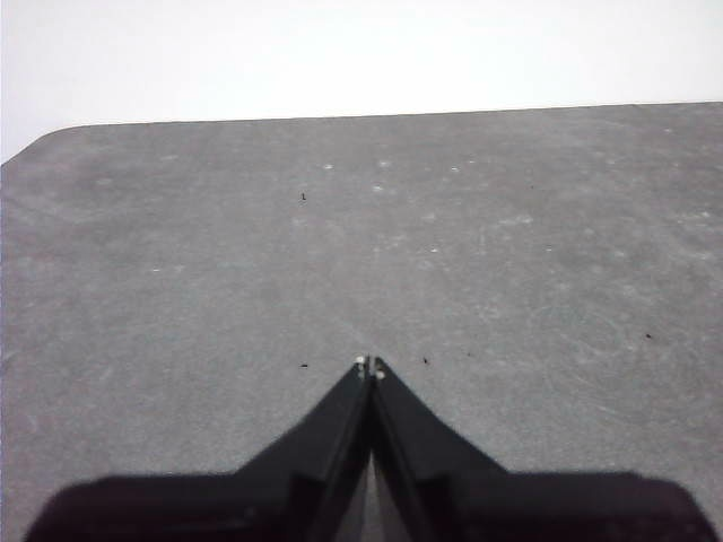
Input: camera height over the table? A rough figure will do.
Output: It's 21 cm up.
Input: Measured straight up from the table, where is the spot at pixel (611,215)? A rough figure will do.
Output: Its height is 0 cm.
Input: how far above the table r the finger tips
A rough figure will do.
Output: The tips are 12 cm up.
